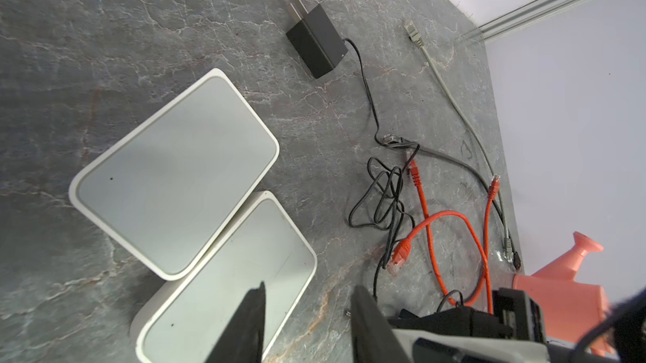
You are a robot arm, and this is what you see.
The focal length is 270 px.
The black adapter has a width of 1.6 inches.
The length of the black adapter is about 3.0 inches.
